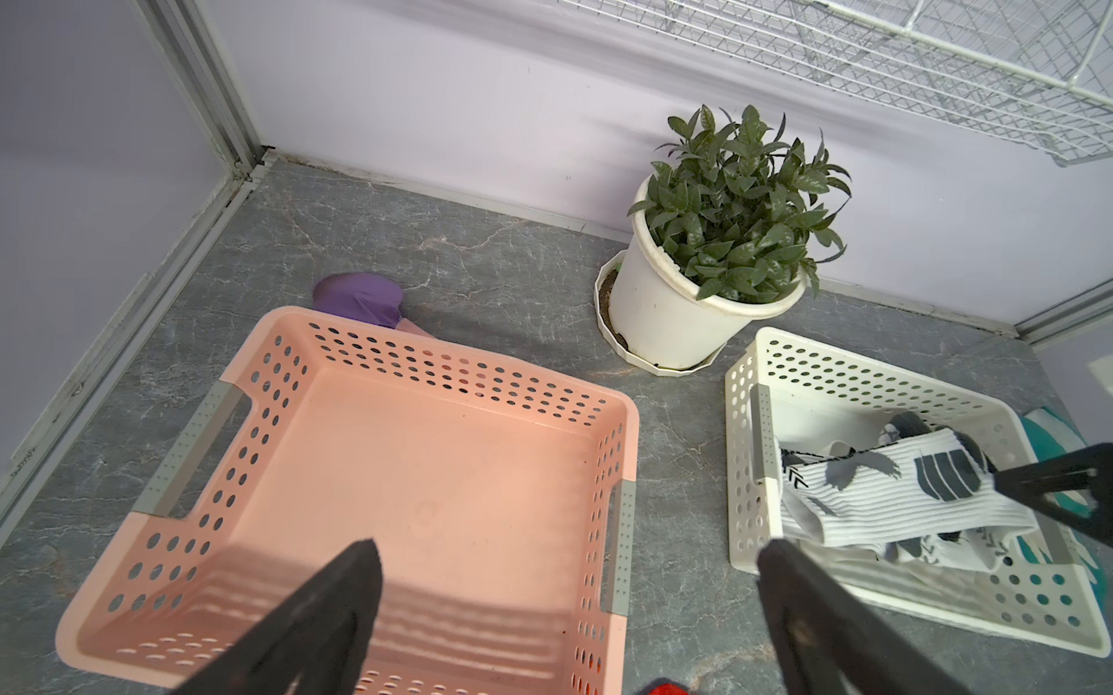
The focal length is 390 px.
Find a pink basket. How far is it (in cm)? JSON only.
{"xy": [426, 445], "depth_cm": 35.0}
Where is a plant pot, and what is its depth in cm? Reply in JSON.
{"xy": [674, 329], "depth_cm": 36.9}
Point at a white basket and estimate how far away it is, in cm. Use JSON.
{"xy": [809, 394], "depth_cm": 46.1}
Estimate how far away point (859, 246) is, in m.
0.537
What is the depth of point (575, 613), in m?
0.311
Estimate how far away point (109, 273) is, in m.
0.373
